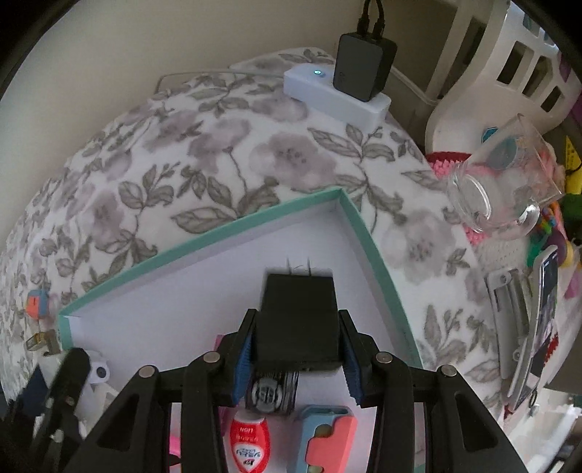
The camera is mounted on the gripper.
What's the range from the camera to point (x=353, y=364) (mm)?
approx. 76 mm

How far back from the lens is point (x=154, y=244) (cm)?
approx. 16.8 cm

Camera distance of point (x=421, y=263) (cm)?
approx. 15.8 cm

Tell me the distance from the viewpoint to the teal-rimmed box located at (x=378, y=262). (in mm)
approx. 133 mm

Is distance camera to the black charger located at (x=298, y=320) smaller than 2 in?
no

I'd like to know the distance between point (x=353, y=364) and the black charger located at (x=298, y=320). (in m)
approx. 0.032 m

